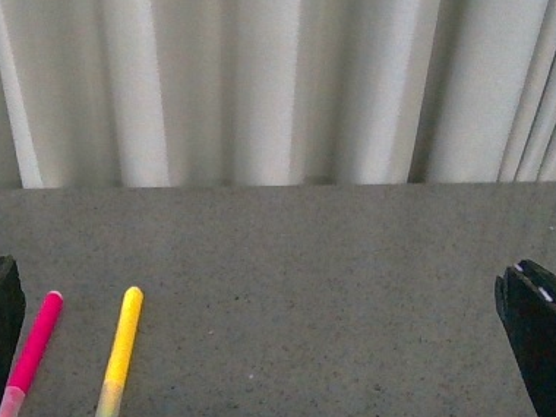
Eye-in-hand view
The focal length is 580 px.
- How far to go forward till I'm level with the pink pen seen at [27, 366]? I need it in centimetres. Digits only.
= 21.3
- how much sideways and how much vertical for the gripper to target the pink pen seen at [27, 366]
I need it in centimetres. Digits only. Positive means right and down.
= [-14.0, 28.6]
